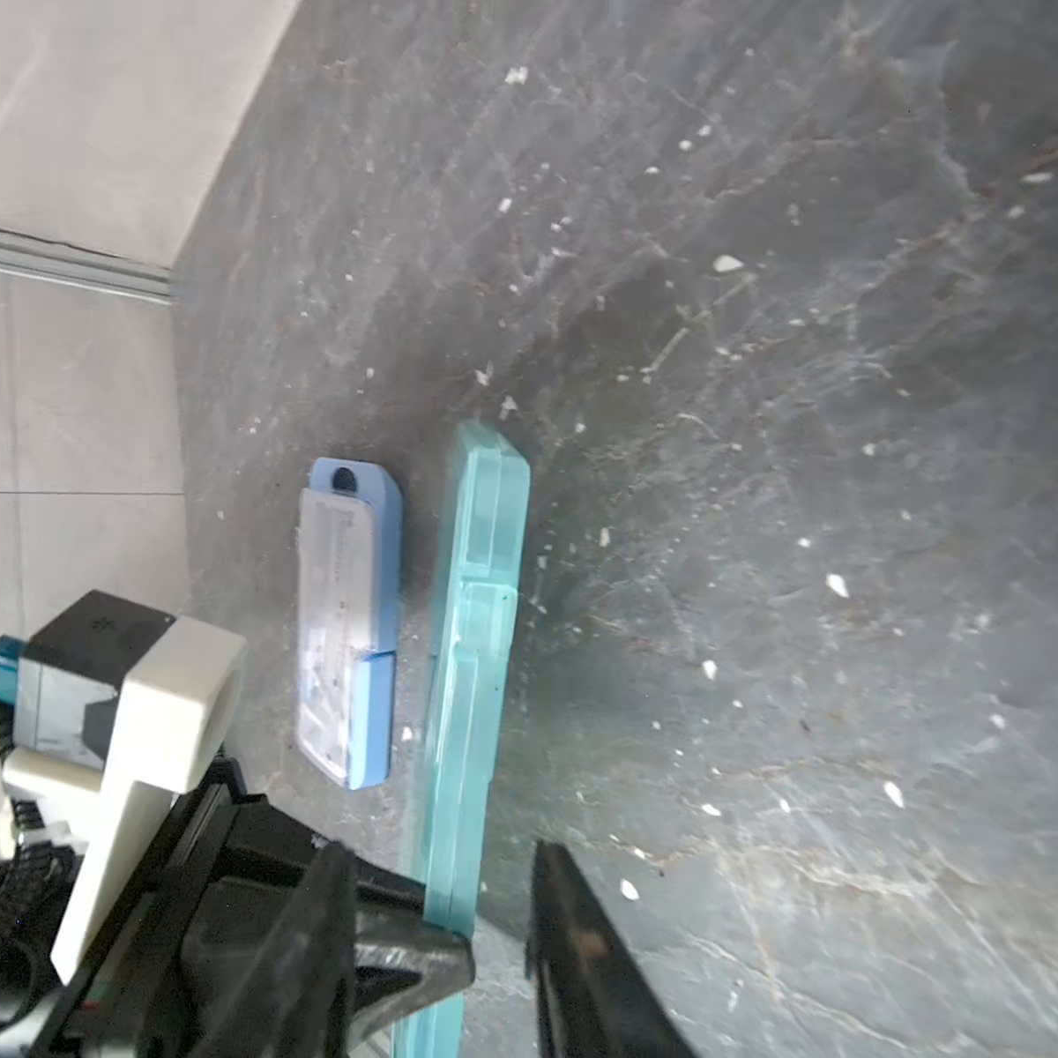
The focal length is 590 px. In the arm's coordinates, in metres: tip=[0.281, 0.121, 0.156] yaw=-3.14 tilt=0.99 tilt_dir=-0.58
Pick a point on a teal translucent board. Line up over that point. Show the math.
Teal translucent board: pixel (442, 861)
Spot straight below the gripper: (822, 711)
Gap right in the picture ≈ -0.061 m
Gap up in the picture ≈ -0.037 m
Picture right, in the arm's axes = (cos(yaw), sin(yaw)) = (cos(-3.14), sin(-3.14)) = (-1.000, -0.002)
Picture up, in the arm's axes = (-sin(yaw), cos(yaw)) = (0.002, -1.000)
Move = gap right × picture right + gap up × picture up = -0.061 × (-1.000, -0.002) + (-0.037) × (0.002, -1.000) = (0.061, 0.037) m
New position = tip + move = (0.281, 0.121) + (0.061, 0.037) = (0.342, 0.158) m
Length of the move = √(0.061² + 0.037²) = 0.071 m
Lined up already (within 0.02 m)? 0.071 ≥ 0.02, so no
